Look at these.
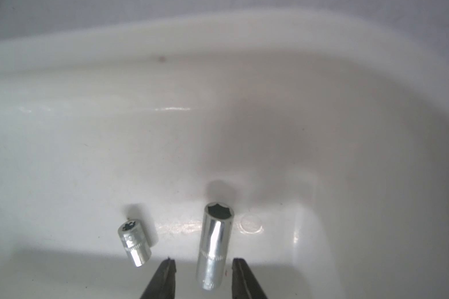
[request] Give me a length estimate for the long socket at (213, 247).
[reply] Around 4.9 cm.
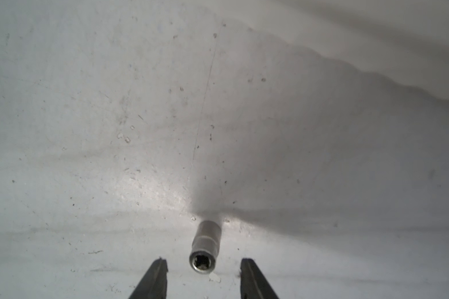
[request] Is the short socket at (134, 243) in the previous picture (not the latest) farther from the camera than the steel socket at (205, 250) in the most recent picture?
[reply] Yes.
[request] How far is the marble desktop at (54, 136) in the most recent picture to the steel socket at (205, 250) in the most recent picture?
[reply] Around 11.6 cm.
